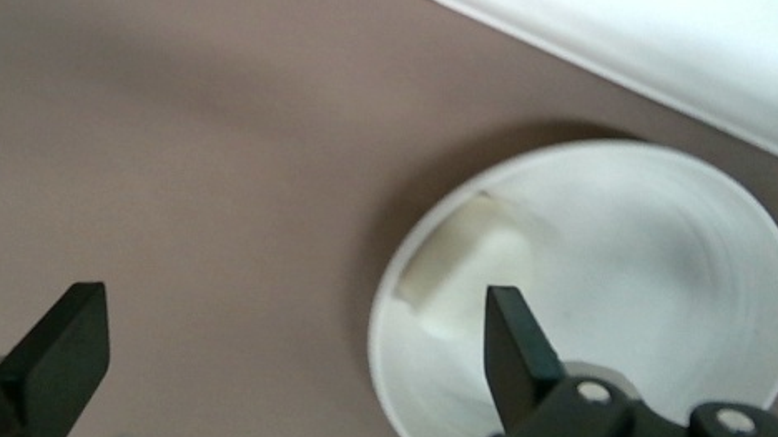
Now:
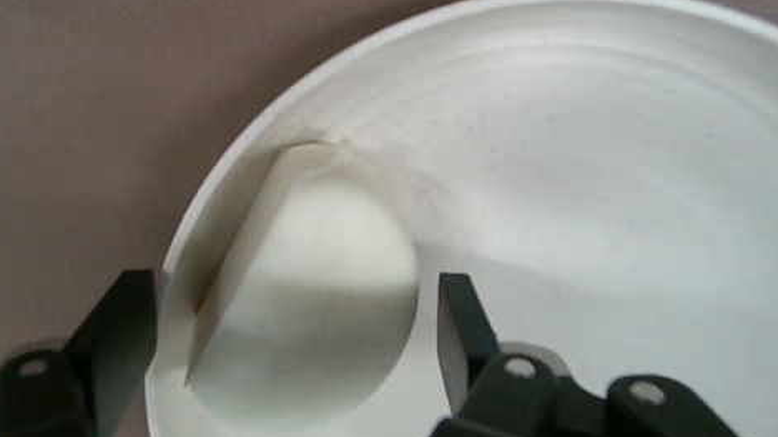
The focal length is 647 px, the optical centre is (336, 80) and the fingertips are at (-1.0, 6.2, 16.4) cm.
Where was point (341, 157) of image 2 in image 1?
[503, 214]
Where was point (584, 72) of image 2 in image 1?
[627, 183]
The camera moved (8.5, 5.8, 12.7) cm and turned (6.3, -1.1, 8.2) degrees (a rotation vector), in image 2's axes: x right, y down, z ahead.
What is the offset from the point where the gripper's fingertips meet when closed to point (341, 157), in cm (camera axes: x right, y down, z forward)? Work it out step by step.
Match in image 1: (503, 214)
Lens distortion: small
Without the rotation = (503, 214) rotated by (-6.3, 1.1, -8.2) degrees = (544, 264)
Parallax in x = 544 - 341 = 203 px
Pixels from centre = 544 - 336 = 208 px
Depth = (focal length * move right - pixels from centre * move ahead) / parallax = (647 * 8.5 - 208 * 12.7) / 203 = (5499.5 - 2641.6) / 203 = 2857.9 / 203 = 14.1 cm
Right of the camera = (x - centre x) * depth / focal length = (341 - 336) * 14.1 / 647 = 0.1 cm
Down from the camera = (y - centre y) * depth / focal length = (157 - 80) * 14.1 / 647 = 1.7 cm
Offset = (right, down, depth) - fingertips = (0.1, 1.7, 14.1) - (-1.0, 6.2, 16.4) = (1.1, -4.5, -2.3) cm
Between the fingers? no
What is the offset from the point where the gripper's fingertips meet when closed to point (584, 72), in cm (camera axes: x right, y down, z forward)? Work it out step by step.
Match in image 1: (627, 183)
Lens distortion: small
Without the rotation = (627, 183) rotated by (-6.3, 1.1, -8.2) degrees = (665, 213)
Parallax in y = 213 - 72 = 141 px
Pixels from centre = 213 - 80 = 133 px
Depth = (focal length * move down - pixels from centre * move ahead) / parallax = (647 * 5.8 - 133 * 12.7) / 141 = (3752.6 - 1689.1) / 141 = 2063.5 / 141 = 14.6 cm
Right of the camera = (x - centre x) * depth / focal length = (584 - 336) * 14.6 / 647 = 5.6 cm
Down from the camera = (y - centre y) * depth / focal length = (72 - 80) * 14.6 / 647 = -0.2 cm
Offset = (right, down, depth) - fingertips = (5.6, -0.2, 14.6) - (-1.0, 6.2, 16.4) = (6.6, -6.4, -1.8) cm
Between the fingers? no
